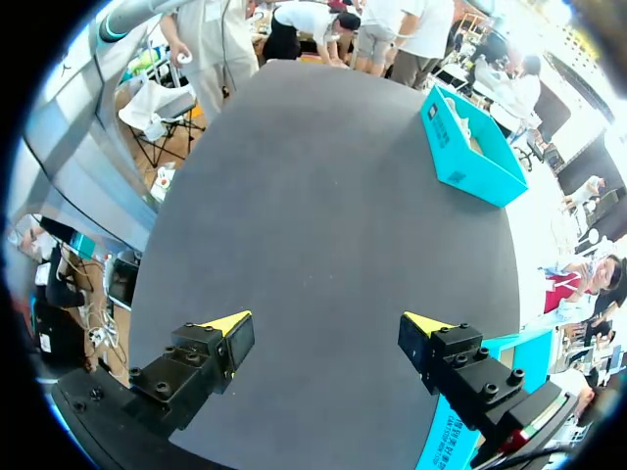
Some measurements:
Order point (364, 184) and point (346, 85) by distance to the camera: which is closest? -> point (364, 184)
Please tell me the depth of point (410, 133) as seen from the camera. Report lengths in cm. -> 54.1 cm
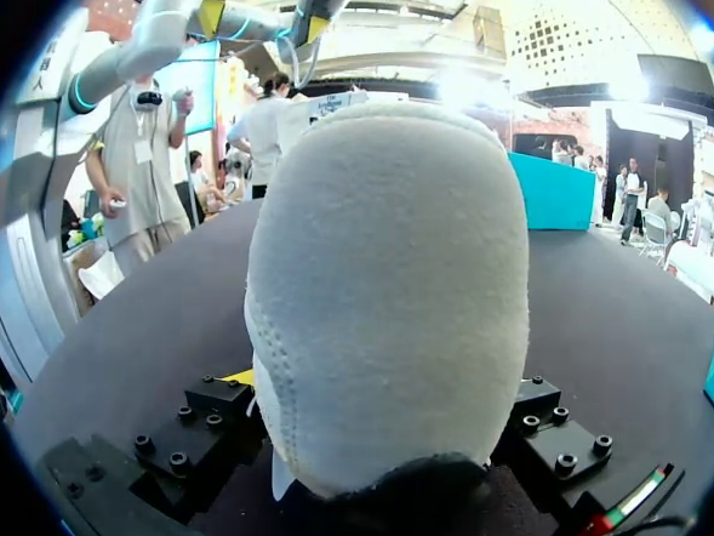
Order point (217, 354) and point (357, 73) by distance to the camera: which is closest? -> point (217, 354)
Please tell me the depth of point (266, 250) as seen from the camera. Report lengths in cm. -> 5.5 cm
